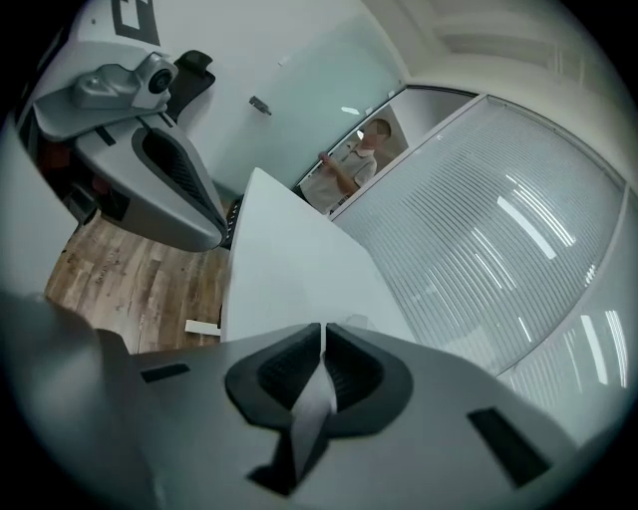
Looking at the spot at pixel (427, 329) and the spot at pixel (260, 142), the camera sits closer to the spot at pixel (427, 329).
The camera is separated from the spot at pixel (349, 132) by 1348 mm.
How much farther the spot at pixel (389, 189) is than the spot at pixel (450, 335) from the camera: 381 mm.
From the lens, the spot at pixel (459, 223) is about 498 mm away.
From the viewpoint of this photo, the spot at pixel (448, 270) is 480 mm away.
